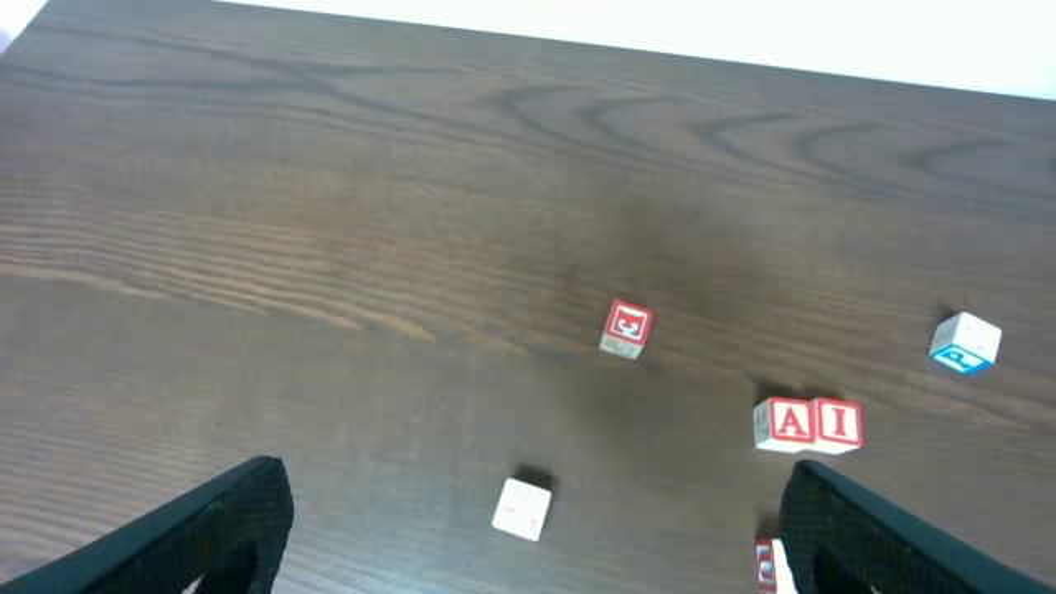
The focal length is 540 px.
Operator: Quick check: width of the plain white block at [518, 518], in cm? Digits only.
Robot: 3.0
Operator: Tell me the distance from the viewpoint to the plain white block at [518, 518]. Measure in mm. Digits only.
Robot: 335
